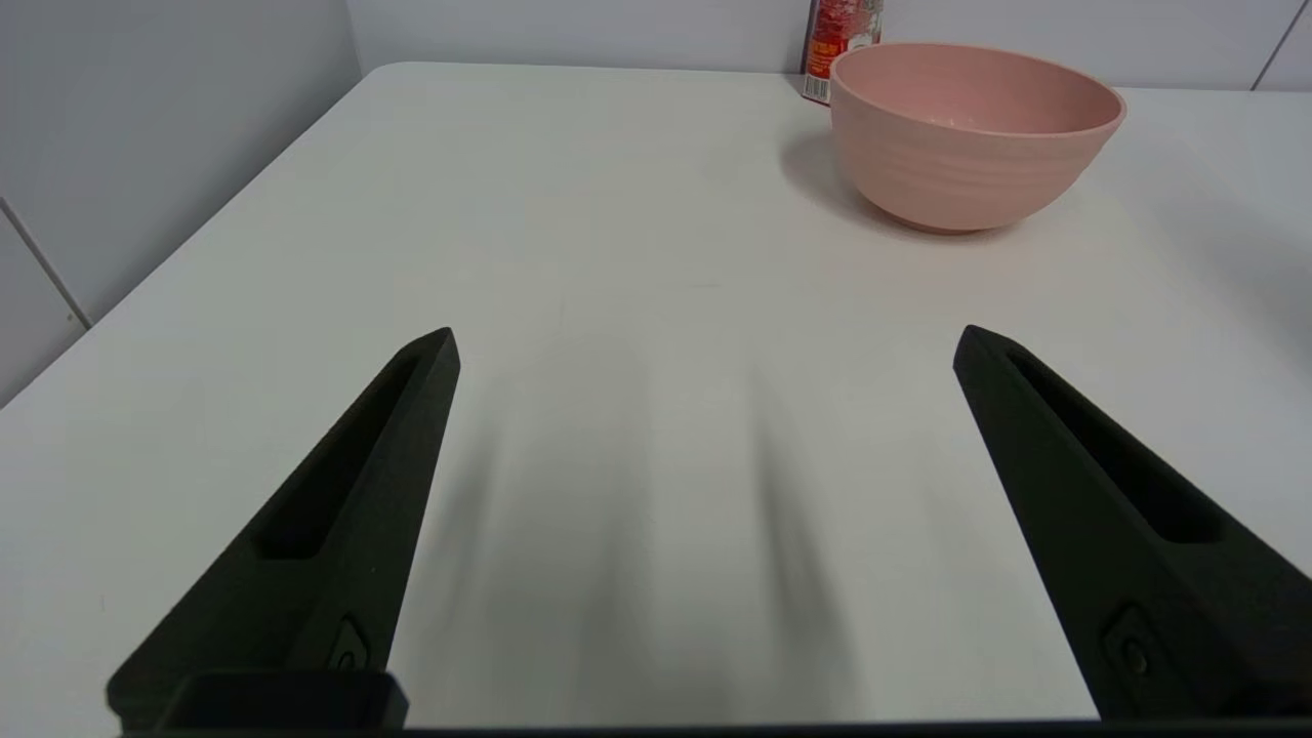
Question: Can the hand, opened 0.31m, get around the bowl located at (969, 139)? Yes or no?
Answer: yes

